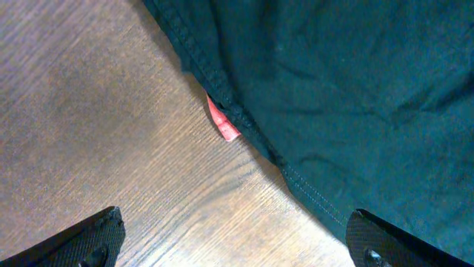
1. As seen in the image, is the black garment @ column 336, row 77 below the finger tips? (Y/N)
N
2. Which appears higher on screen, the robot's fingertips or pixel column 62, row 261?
the robot's fingertips
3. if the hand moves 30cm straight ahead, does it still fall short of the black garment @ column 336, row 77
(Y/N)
N
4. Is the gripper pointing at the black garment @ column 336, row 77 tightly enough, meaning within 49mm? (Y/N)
N
